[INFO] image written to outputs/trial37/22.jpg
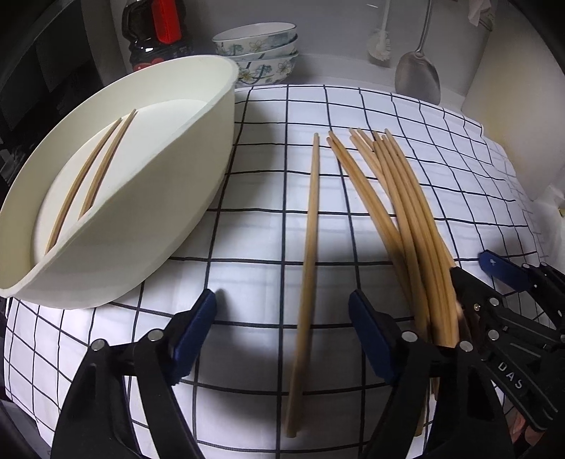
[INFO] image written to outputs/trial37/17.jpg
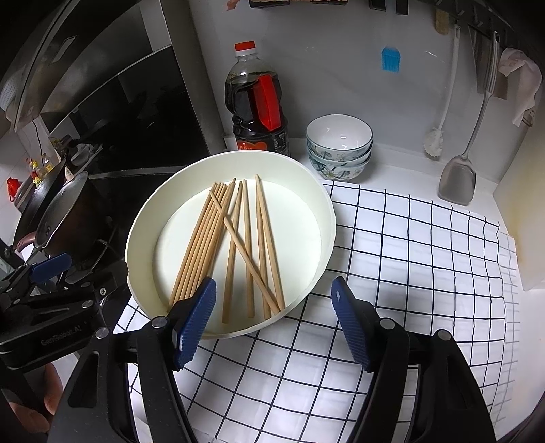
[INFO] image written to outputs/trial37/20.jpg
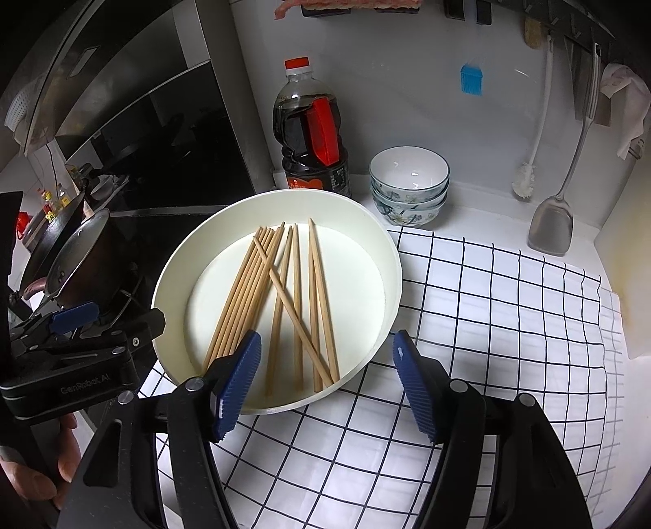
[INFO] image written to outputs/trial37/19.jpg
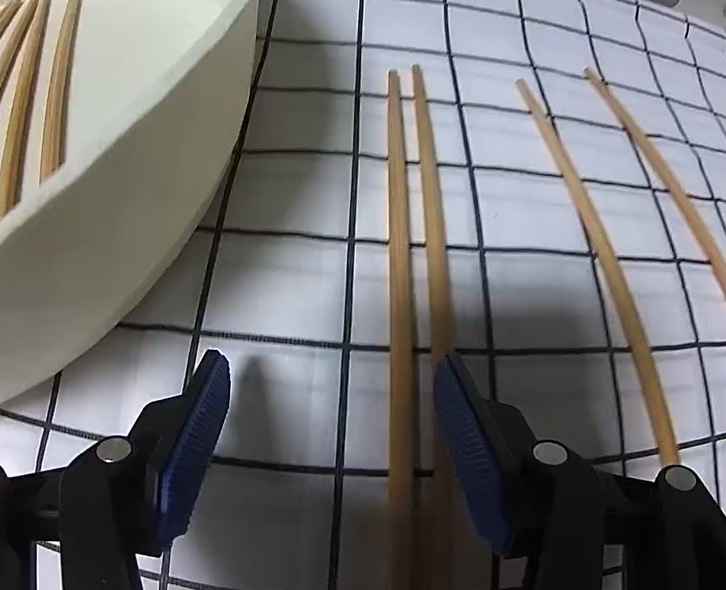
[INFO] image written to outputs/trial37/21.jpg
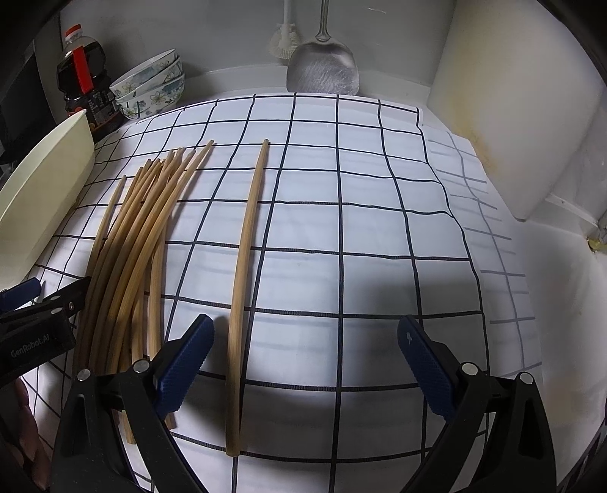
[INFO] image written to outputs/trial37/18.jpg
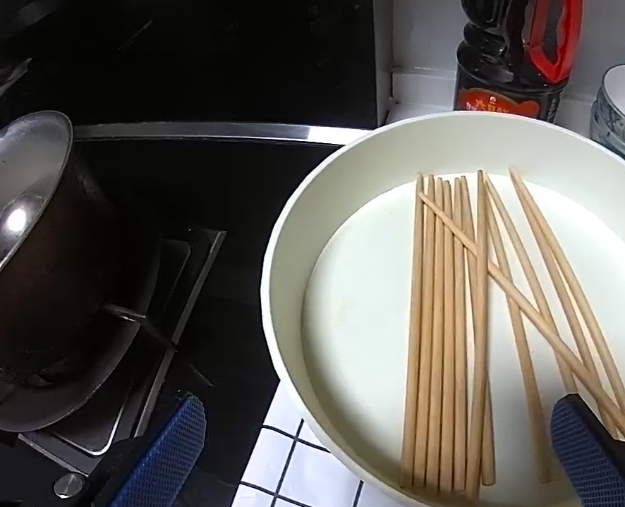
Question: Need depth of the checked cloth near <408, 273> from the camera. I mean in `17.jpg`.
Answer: About 10.2 inches.

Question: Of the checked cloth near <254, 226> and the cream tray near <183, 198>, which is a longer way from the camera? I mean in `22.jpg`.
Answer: The checked cloth.

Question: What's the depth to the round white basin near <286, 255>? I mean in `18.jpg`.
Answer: About 10.7 inches.

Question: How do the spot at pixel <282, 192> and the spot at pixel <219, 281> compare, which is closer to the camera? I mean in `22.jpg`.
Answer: The spot at pixel <219, 281>.

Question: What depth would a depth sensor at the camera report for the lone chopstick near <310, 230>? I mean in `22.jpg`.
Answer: About 5.7 inches.

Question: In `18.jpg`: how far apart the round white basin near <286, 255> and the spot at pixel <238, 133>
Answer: About 9.5 inches.

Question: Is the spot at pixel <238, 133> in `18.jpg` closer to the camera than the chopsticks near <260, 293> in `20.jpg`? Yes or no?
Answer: No.

